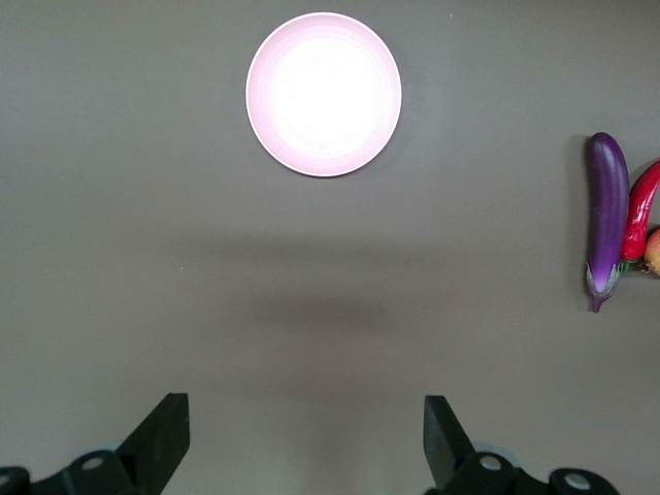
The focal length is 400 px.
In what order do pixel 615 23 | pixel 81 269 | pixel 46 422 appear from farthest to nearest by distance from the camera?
pixel 46 422, pixel 81 269, pixel 615 23

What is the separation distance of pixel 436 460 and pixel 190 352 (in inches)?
21.26

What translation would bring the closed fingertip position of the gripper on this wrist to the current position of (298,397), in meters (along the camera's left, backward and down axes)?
(0.043, -0.449, 0.162)

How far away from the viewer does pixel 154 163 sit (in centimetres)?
54.5

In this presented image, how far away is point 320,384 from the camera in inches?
23.96

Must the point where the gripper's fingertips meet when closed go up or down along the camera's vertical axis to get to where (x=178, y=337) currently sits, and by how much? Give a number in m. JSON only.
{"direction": "down", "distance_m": 0.066}

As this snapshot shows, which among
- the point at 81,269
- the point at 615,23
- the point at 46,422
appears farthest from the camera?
the point at 46,422

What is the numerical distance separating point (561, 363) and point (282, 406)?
1.410ft

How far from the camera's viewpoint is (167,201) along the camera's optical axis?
556 mm

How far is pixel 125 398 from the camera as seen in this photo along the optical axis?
0.62 meters

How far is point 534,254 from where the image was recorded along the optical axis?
0.56 meters

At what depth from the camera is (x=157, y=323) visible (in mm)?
593

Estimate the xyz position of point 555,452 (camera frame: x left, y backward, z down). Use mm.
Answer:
(-351, -626, 317)

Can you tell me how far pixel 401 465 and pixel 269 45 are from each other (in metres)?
0.64

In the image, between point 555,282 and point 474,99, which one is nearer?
point 474,99

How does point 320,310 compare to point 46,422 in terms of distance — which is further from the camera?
point 46,422

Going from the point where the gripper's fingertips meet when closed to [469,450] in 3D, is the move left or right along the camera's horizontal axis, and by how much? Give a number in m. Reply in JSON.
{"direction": "right", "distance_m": 0.050}

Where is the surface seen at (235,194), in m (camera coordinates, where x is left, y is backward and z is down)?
(0.135, -0.553, -0.080)

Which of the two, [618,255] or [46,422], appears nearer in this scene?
[618,255]

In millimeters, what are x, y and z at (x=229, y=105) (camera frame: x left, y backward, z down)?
(138, -528, -194)

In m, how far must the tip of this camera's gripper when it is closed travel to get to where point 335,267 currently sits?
0.41

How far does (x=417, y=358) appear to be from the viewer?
1.961 ft

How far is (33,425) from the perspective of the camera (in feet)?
2.07

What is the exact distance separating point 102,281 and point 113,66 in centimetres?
29.7

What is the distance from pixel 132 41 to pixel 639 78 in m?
0.66

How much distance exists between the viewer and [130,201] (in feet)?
1.83

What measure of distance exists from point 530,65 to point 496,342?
0.39m
